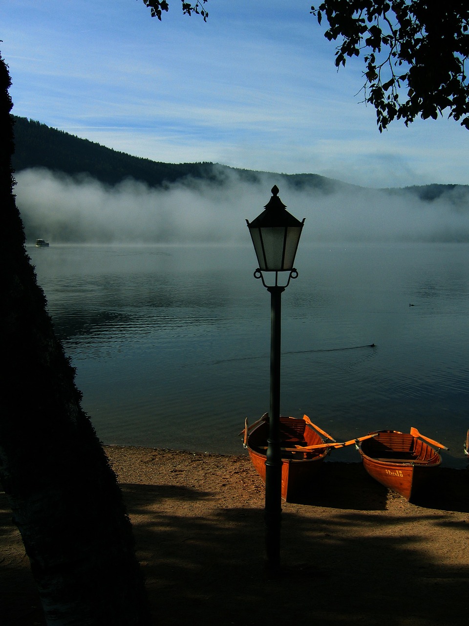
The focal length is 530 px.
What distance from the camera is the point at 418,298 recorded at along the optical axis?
173 ft

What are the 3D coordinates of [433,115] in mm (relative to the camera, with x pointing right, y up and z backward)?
(2726, 2713, -7277)

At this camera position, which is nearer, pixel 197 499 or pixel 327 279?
pixel 197 499

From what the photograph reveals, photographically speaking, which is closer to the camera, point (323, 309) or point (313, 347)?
point (313, 347)

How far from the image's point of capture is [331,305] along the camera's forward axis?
155ft

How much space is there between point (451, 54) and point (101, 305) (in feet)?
142

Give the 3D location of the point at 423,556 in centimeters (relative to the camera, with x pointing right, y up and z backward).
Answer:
(241, -310, -677)

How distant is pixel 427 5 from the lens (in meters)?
6.57

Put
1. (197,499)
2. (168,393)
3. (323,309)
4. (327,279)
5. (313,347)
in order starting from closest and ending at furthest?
(197,499)
(168,393)
(313,347)
(323,309)
(327,279)

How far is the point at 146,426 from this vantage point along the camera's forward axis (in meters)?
16.0

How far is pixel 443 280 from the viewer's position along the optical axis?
74938mm

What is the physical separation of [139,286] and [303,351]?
136 feet

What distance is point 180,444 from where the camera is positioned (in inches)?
563

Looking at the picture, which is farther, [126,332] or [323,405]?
[126,332]

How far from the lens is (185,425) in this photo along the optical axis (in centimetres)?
1602

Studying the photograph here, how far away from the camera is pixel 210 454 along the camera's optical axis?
13.0 meters

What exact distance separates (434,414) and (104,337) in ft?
67.0

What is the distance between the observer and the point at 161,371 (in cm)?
2317

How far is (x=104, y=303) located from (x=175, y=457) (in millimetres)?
38231

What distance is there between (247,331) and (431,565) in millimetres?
27378

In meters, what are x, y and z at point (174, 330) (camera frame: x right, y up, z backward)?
(-3.86, -1.15, -34.19)

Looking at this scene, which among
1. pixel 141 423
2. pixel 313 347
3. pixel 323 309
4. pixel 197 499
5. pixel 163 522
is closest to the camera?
pixel 163 522

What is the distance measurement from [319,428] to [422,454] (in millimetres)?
2374
